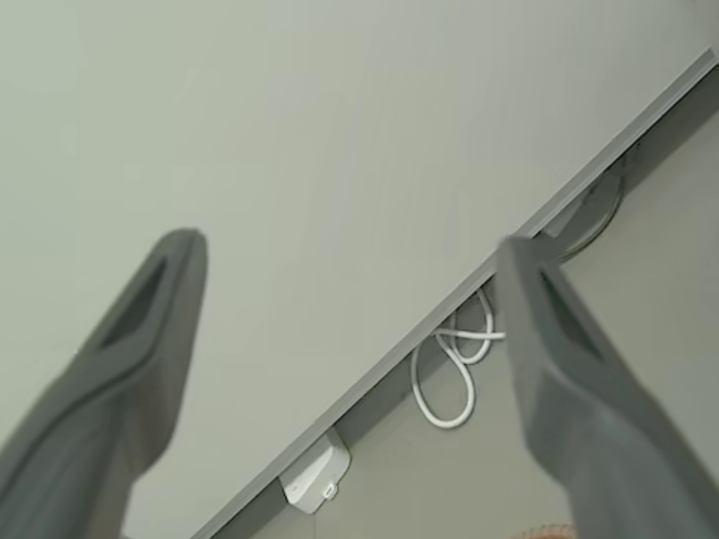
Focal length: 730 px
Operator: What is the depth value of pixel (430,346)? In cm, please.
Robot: 94 centimetres
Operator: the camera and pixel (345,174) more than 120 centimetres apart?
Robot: no
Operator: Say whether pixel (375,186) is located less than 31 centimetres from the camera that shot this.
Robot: no
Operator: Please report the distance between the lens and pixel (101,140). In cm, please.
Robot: 66 centimetres
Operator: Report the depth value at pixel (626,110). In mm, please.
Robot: 723 millimetres
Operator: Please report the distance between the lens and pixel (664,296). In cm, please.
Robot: 69 centimetres
